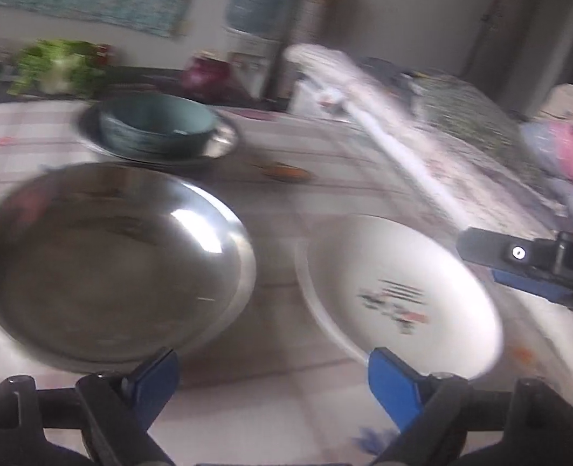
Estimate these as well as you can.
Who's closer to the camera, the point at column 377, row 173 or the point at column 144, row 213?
point at column 144, row 213
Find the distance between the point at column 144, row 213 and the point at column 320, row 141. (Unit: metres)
0.346
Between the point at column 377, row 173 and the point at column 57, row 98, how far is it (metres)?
0.544
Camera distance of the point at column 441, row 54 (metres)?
2.358
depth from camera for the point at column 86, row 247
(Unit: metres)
0.271
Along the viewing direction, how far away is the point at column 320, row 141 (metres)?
0.584
